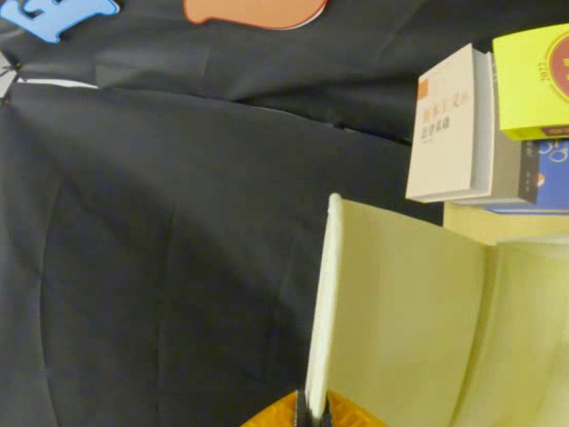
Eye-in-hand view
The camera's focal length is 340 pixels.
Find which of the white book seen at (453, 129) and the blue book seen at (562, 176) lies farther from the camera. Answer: the white book
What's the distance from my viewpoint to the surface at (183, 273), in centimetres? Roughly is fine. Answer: about 87 centimetres
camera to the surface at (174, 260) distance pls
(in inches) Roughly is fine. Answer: about 35 inches
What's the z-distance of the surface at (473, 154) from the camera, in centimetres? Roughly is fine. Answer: about 39 centimetres
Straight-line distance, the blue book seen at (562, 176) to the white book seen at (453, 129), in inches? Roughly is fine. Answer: about 7 inches
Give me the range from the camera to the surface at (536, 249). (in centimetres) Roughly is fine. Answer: about 23 centimetres
